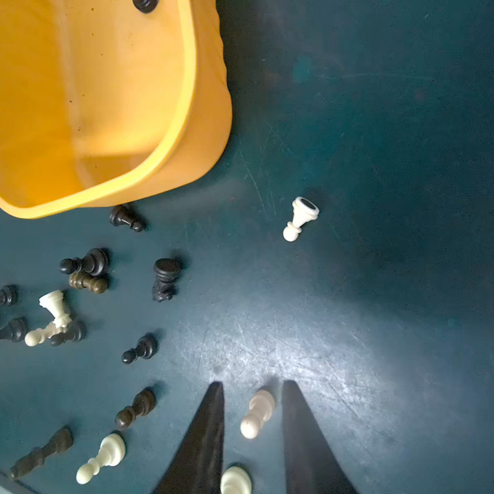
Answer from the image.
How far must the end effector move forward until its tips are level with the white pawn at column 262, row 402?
About 5.3 cm.
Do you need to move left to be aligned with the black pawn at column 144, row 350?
Yes.
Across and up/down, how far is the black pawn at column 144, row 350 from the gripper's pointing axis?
Left by 7.5 cm, down by 7.2 cm.
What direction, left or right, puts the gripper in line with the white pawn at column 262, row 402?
Right.
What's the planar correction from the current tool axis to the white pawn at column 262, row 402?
Right by 1.1 cm, down by 7.5 cm.
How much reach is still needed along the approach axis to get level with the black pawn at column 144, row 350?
About 8.8 cm.
